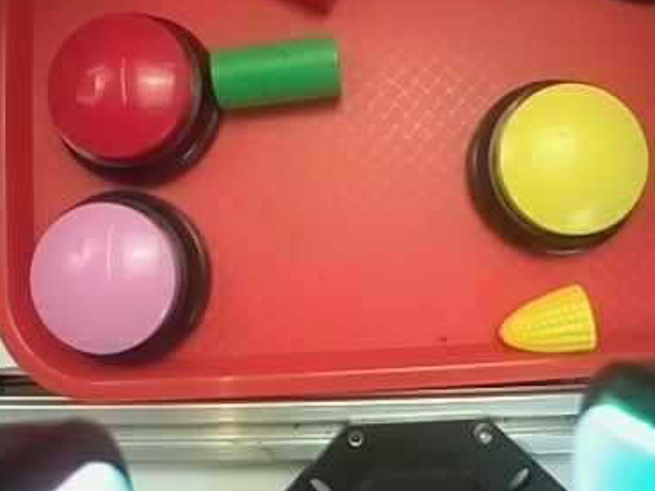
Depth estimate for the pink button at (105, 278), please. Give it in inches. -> 10.8 in.
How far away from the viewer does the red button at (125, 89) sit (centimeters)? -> 27.5 cm.
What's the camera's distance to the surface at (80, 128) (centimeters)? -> 27.8 cm.
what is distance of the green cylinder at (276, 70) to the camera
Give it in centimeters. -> 27.8 cm.
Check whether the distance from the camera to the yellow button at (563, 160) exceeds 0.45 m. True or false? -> False.
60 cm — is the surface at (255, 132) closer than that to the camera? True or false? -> True.
